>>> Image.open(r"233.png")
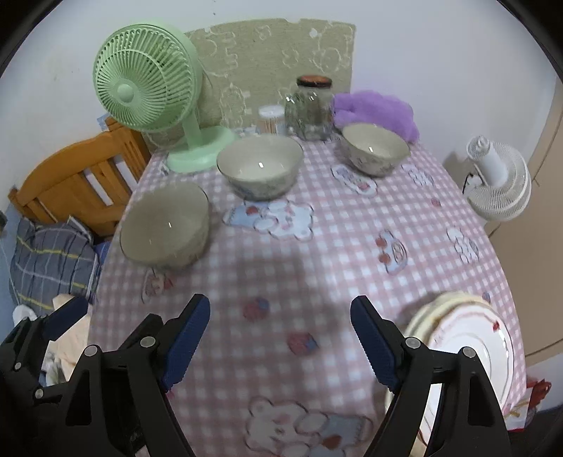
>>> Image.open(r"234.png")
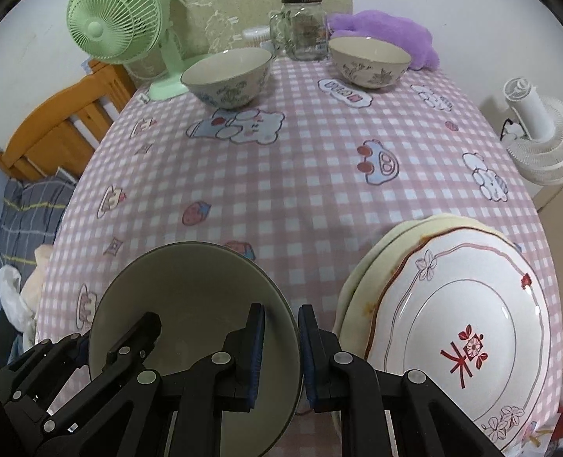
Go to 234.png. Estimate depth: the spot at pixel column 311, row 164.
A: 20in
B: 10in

B: 10in

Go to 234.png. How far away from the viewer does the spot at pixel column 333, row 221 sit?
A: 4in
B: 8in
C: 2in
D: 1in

B: 8in

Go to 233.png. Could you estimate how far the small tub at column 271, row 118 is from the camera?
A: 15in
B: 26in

A: 15in

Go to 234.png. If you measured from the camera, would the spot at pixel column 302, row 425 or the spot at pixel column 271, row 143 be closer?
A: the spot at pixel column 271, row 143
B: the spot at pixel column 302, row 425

B: the spot at pixel column 302, row 425

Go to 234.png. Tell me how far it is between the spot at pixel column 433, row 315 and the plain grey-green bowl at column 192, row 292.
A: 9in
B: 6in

B: 6in

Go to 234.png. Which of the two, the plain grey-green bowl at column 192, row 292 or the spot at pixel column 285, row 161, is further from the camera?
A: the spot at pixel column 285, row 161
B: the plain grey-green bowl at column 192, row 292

A: the spot at pixel column 285, row 161

